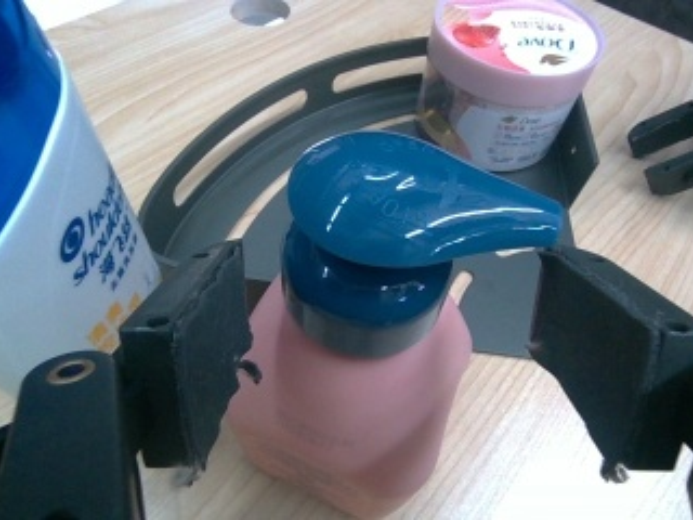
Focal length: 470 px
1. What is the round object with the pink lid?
It is a Dove-branded tub.
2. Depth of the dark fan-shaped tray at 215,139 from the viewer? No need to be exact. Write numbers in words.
Twenty-five centimetres
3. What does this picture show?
It shows a robot gripper around a pink pump bottle on a wood-grain table, with other toiletries and a dark tray nearby.
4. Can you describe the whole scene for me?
A pink bottle with a blue pump top stands between two black gripper fingers on a light wood-grain surface. Behind it is a dark curved tray with slots, with a pink-lidded tub at its far end. Part of a white and blue bottle shows on the left.
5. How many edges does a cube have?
12 edges
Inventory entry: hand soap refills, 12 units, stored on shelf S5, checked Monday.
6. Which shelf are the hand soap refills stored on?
Shelf S5
